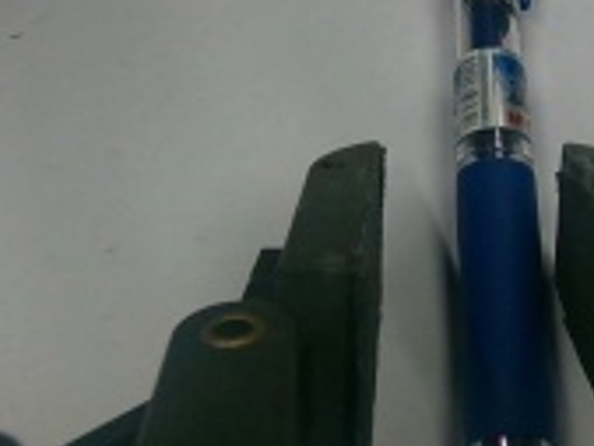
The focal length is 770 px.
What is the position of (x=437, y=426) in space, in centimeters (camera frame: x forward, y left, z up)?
(10.2, -1.9, -2.7)

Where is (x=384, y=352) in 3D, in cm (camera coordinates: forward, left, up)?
(10.7, -1.3, -1.8)

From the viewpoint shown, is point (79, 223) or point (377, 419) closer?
point (377, 419)

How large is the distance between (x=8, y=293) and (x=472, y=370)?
0.07 meters

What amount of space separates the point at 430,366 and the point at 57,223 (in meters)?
0.06

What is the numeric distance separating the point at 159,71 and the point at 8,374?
0.06m

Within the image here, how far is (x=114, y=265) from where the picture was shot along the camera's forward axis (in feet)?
0.40

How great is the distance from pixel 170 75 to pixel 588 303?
0.279 feet

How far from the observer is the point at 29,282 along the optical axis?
0.12 metres

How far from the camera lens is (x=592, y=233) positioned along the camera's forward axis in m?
0.08

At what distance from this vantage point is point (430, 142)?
122mm

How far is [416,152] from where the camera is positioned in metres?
0.12

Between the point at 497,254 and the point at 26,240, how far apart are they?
74mm

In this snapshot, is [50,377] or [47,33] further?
[47,33]

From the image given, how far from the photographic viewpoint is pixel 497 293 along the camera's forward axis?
3.37 inches

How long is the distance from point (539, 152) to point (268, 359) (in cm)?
7.2

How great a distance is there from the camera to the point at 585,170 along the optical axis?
0.08 meters

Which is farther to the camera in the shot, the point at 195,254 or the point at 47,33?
the point at 47,33

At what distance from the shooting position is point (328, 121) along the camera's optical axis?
0.13 meters

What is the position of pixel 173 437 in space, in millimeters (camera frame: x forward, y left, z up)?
(57, 8, -15)

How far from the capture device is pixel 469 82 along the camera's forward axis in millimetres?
115
